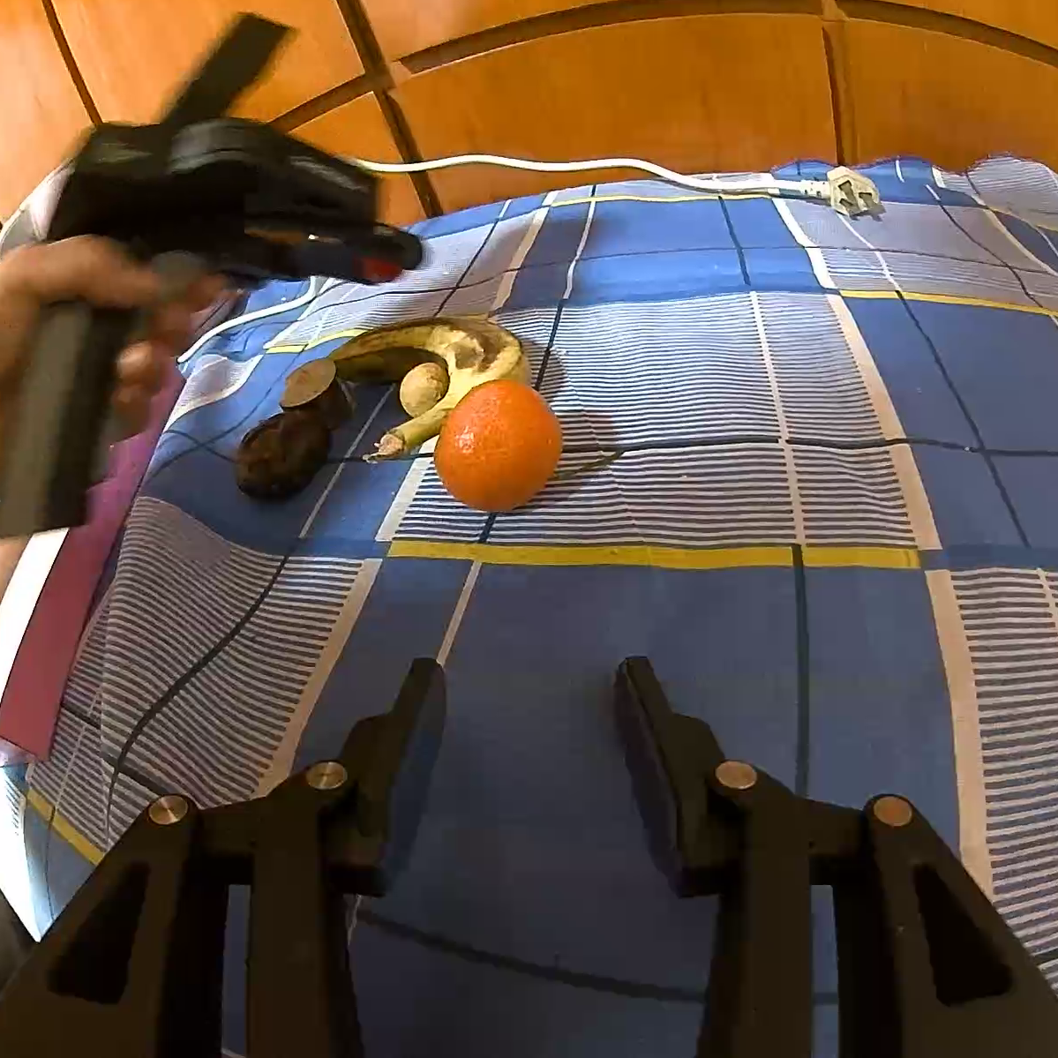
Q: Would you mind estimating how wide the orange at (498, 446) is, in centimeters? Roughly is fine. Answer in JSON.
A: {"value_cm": 3}
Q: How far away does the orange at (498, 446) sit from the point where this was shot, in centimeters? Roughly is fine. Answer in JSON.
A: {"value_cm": 15}
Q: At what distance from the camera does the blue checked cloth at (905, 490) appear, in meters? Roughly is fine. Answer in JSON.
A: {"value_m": 0.14}
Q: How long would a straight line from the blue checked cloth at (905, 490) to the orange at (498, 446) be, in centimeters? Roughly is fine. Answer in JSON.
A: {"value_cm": 12}
